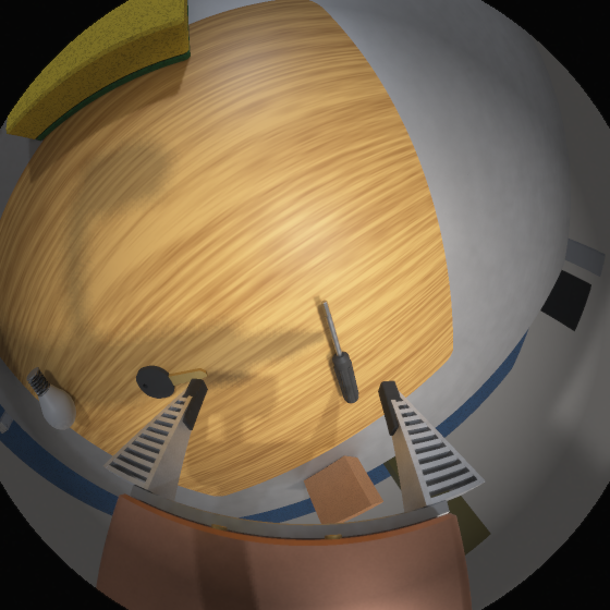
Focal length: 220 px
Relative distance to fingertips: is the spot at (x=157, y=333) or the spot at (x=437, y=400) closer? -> the spot at (x=157, y=333)
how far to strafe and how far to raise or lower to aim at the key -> 8.5 cm left / 1.0 cm down
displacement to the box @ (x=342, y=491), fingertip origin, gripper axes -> 5.8 cm right / 23.2 cm down / 0.9 cm back
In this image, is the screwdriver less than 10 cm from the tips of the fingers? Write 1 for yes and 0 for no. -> 1
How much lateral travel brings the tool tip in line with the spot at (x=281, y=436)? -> 1.5 cm left
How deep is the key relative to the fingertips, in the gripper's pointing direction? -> 0.5 cm
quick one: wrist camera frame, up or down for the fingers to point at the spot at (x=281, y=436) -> down
